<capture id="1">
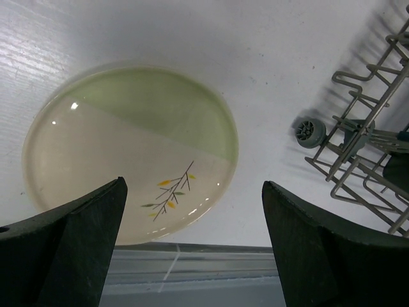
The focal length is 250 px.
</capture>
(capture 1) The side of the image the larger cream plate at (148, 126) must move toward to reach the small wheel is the right.
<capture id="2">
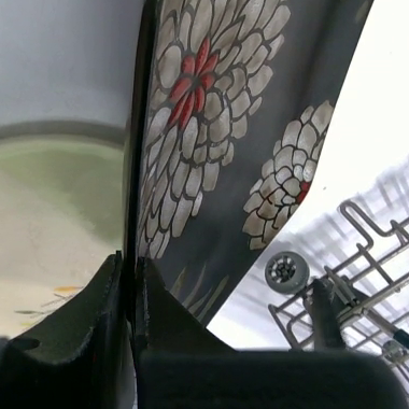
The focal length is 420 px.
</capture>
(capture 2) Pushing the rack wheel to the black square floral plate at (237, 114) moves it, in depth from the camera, closer
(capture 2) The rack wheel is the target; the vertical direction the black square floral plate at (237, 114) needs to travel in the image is down.
